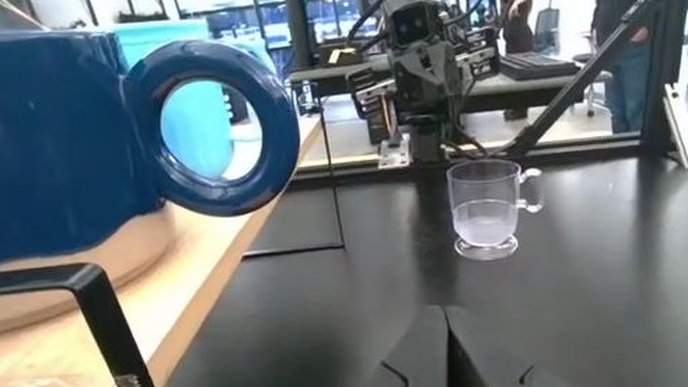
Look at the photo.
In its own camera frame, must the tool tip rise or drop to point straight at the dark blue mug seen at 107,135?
up
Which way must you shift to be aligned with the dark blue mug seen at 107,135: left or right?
left
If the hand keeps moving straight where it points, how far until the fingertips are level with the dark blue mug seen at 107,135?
about 58 mm
